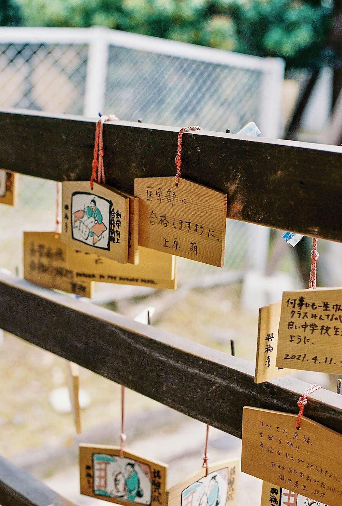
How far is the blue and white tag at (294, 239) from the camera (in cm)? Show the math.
Endpoints: (302, 235), (292, 246)
Real span ≈ 2.3 cm
Span in pixels = √((302 - 292)² + (246 - 235)²) = 15 px
Focal length ≈ 500 px
Distance from the camera = focal length × real span / span in pixels = 500 × 2.3 / 15 = 76.7 cm
